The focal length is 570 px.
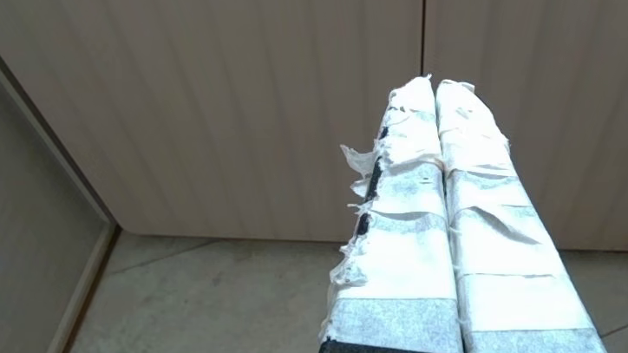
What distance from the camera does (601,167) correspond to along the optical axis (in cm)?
61.5

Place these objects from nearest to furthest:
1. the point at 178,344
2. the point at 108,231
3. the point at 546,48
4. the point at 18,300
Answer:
the point at 546,48, the point at 18,300, the point at 178,344, the point at 108,231

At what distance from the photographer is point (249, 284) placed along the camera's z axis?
0.854 meters

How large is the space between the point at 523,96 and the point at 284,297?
0.458 meters

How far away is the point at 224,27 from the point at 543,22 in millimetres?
286

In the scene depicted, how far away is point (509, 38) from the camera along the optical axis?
0.486m

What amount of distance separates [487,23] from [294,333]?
1.662 ft

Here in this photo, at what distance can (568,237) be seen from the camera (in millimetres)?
742

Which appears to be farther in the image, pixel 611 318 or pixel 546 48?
pixel 611 318

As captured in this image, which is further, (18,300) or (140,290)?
(140,290)

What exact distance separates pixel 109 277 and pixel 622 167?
2.374ft

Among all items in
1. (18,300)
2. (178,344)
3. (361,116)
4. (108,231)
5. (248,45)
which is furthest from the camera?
(108,231)

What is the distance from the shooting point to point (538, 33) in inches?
18.72

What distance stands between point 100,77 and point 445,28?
0.353 m

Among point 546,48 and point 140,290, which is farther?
point 140,290

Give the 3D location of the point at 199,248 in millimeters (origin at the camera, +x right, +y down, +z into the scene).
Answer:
(-170, 107, 902)

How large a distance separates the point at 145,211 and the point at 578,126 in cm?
57.0

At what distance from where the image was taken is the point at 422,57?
520 millimetres

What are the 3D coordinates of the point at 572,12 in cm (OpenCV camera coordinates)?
(22.0, -14.0, 45.3)

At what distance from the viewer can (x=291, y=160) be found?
67.7 centimetres

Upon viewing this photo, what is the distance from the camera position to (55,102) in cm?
64.8

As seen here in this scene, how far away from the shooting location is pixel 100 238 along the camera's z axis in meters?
0.890

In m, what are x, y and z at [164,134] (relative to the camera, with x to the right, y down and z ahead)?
(-0.167, -0.049, 0.669)
